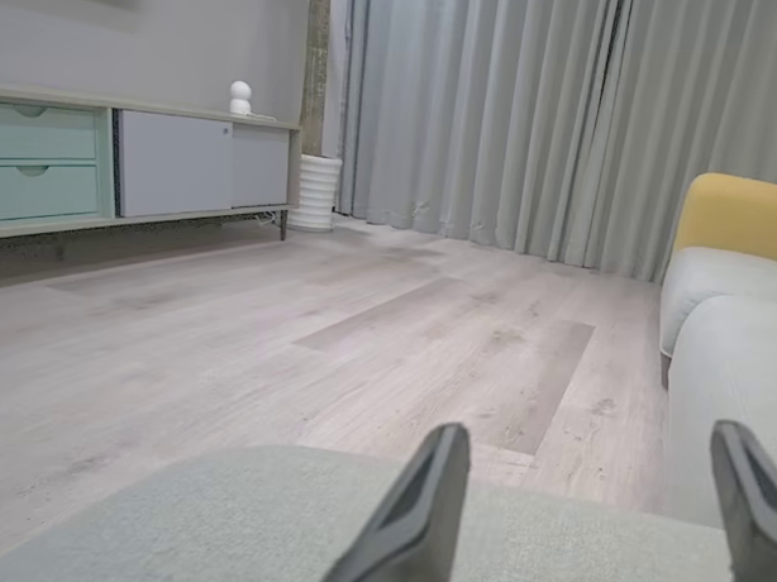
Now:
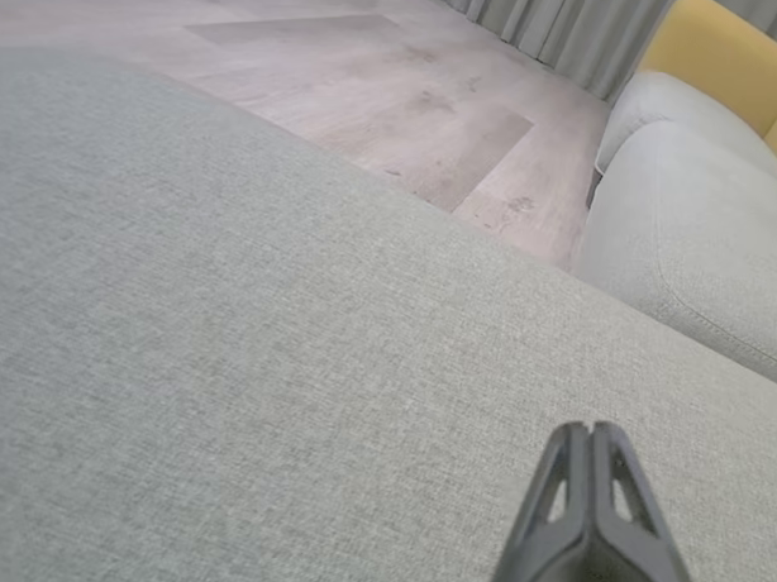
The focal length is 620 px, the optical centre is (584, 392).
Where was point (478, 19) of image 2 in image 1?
[525, 250]
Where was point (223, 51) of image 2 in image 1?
[325, 353]
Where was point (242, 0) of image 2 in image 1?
[333, 304]
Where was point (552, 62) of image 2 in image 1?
[596, 265]
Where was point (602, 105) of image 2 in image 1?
[650, 287]
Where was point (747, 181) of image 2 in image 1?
out of view
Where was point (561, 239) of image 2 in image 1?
[649, 429]
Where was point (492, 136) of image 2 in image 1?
[562, 350]
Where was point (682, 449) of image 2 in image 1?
out of view
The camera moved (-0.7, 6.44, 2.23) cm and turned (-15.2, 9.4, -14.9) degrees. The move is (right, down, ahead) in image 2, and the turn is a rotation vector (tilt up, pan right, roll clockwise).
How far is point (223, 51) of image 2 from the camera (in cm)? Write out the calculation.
Same point in image 1: (325, 353)
Lens distortion: too large to triangulate
Depth ~ 133.8 cm
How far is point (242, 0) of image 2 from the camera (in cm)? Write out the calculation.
Same point in image 1: (333, 304)
Lens distortion: too large to triangulate
Depth ~ 165.3 cm
